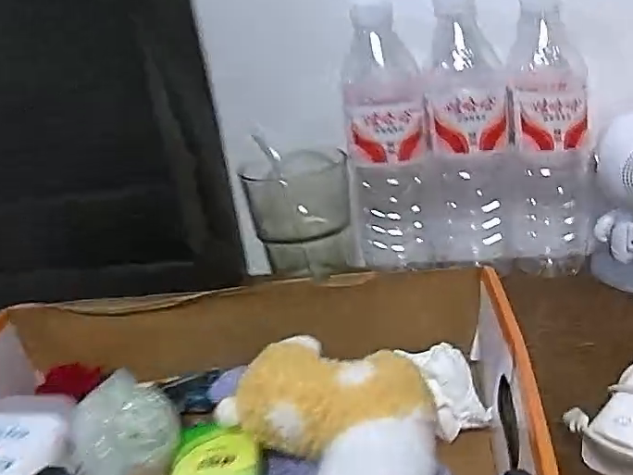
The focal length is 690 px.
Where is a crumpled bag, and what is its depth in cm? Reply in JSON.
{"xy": [125, 430], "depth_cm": 35.8}
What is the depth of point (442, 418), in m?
0.373
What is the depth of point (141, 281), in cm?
52.3
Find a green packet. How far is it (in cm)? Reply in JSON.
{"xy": [217, 462], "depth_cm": 35.7}
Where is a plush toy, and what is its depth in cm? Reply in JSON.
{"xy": [333, 388], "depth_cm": 33.8}
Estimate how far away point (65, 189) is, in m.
0.500
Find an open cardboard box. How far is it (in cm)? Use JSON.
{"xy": [518, 388], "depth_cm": 30.8}
